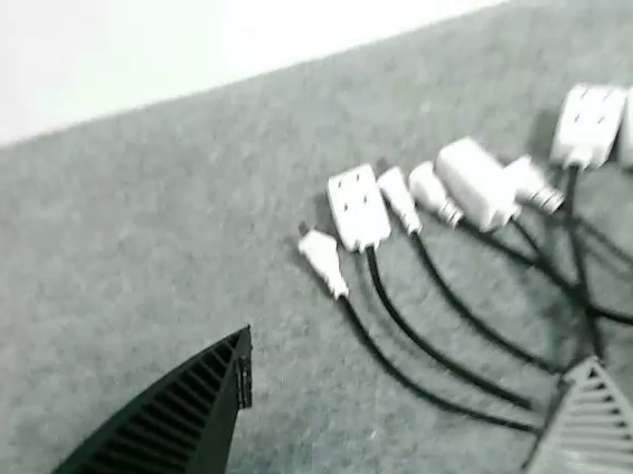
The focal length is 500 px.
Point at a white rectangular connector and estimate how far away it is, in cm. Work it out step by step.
Location: (358, 209)
Edges: (333, 217), (383, 201)
Span in the image = √((383 - 333)² + (217 - 201)²) = 52 px
True span ≈ 3.0 cm
Distance = focal length × true span / span in the image = 500 × 3.0 / 52 = 28.8 cm
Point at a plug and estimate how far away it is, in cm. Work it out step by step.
Location: (427, 190)
Edges: (415, 167), (449, 225)
Span in the image = √((449 - 415)² + (225 - 167)²) = 67 px
True span ≈ 3.9 cm
Distance = focal length × true span / span in the image = 500 × 3.9 / 67 = 29.1 cm
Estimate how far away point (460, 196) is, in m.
0.281
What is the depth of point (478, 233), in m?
0.279
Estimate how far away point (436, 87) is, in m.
0.372
